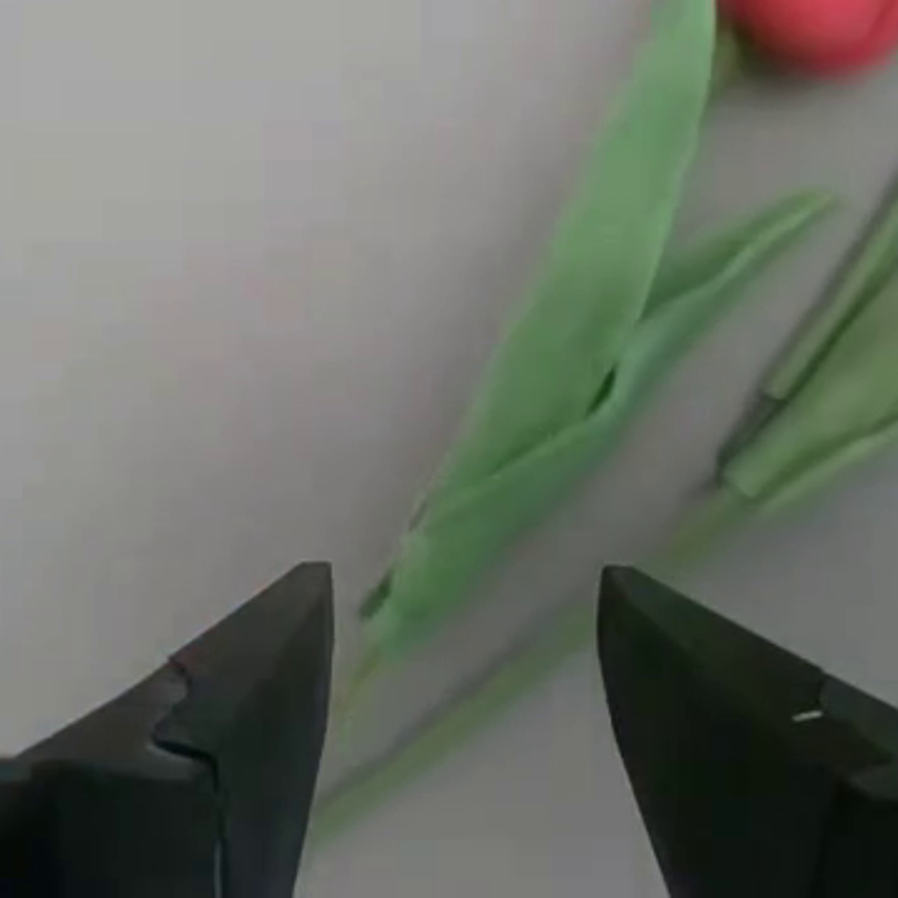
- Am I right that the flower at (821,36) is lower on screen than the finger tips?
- no
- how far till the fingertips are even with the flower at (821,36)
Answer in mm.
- 28 mm
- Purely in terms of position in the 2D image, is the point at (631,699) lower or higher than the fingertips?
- lower
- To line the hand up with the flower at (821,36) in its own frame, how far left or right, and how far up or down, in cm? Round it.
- right by 5 cm, up by 7 cm
